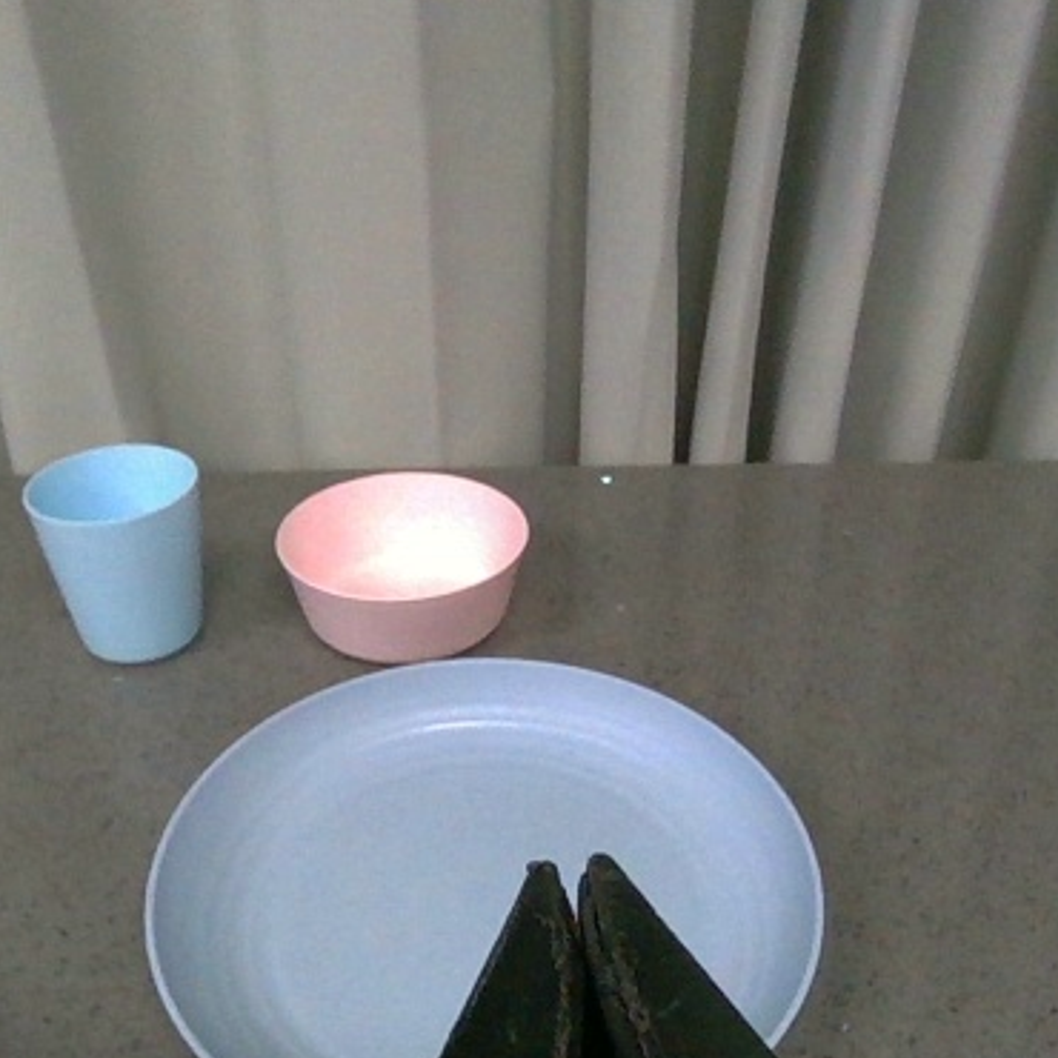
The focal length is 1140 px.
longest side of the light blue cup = 10.0cm
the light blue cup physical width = 6.4cm
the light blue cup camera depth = 48.3cm
